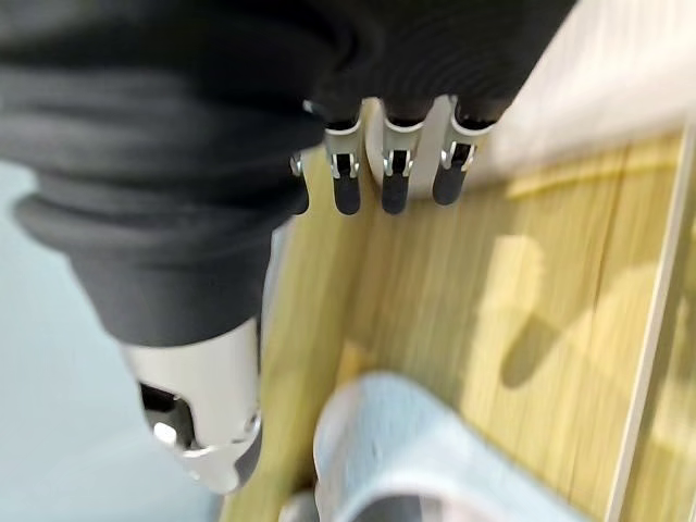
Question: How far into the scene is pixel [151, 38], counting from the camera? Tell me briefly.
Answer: Depth: 3.6 cm.

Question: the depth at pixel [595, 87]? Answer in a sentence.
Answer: The camera is 16.7 cm from pixel [595, 87].

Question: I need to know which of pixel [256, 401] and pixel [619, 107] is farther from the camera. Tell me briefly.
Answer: Pixel [619, 107], I'd say.

